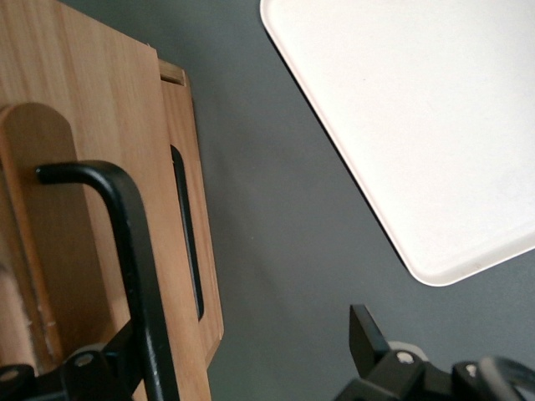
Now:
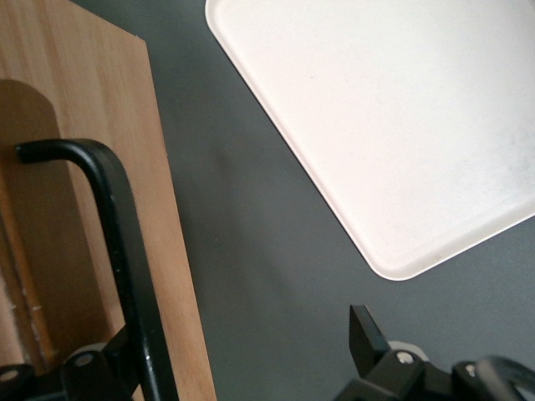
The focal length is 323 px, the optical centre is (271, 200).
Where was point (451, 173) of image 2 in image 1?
[498, 183]
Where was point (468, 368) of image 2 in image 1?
on the gripper
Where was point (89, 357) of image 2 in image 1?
on the gripper
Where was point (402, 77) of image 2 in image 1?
[457, 84]
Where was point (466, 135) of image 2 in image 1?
[516, 146]
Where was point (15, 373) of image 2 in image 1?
on the gripper
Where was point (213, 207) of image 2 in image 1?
[252, 205]
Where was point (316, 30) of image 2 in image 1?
[373, 32]
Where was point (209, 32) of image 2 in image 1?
[262, 29]
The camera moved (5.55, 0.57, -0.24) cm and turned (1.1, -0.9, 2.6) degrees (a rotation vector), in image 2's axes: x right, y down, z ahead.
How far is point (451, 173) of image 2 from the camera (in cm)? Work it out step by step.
Match in image 1: (498, 183)
Lens distortion: small
With the camera's turn undone = (498, 183) rotated by (-1.1, 0.9, -2.6) degrees = (505, 179)
Disparity in x = 505 - 451 = 54 px
Pixels from centre = 505 - 271 = 234 px
Depth = (focal length × move right - pixels from centre × move ahead) / disparity = (323 × 5.55 - 234 × (-0.24)) / 54 = (1792.65 - (-56.16)) / 54 = 1848.81 / 54 = 34.2 cm
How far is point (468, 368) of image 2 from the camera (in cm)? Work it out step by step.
Match in image 1: it moves with the camera, so can't triangulate
Depth by eye ≈ 8.9 cm
